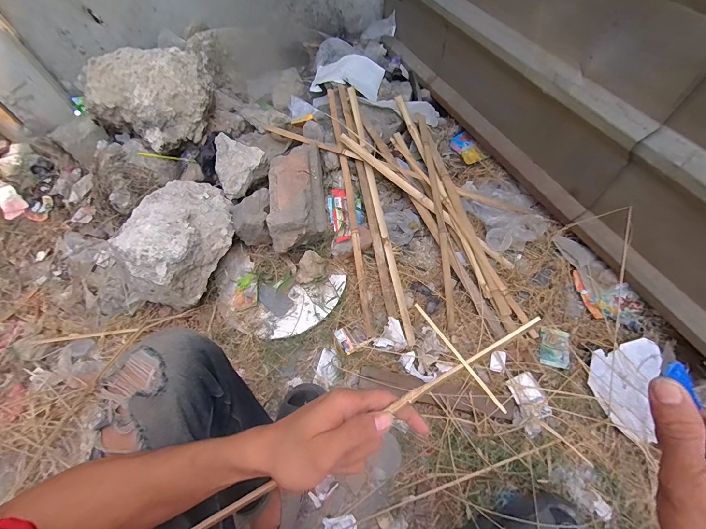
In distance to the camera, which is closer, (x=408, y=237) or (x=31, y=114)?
(x=408, y=237)

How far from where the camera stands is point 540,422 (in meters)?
0.693

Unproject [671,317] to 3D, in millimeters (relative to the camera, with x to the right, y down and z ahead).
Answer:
(742, 124, 728)

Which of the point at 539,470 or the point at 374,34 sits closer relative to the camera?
the point at 539,470

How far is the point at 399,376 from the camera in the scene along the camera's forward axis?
2.561 ft

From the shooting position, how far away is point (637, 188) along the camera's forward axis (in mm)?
728

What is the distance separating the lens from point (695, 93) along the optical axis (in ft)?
1.845

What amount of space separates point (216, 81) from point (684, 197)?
4.888 ft

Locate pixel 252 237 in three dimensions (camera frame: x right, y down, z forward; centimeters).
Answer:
(-28.5, -7.8, 89.6)

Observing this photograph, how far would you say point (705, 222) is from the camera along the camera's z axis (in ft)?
2.184

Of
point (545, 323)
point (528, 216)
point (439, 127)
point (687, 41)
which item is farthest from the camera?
point (439, 127)

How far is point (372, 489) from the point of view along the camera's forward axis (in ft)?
2.226

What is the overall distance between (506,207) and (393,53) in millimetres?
866

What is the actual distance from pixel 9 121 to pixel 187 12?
0.732 metres

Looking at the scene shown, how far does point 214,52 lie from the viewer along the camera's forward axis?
1.186 meters

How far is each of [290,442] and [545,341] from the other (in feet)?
2.470

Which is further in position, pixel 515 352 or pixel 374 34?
pixel 374 34

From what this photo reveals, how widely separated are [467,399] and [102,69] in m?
1.422

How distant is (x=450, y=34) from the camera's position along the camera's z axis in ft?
3.398

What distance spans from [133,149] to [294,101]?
0.542 meters

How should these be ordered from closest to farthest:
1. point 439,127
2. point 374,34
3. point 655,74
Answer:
point 655,74, point 439,127, point 374,34

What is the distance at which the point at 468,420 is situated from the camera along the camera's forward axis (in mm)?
719

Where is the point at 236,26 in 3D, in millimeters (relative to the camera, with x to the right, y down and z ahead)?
(-444, -910, 1199)
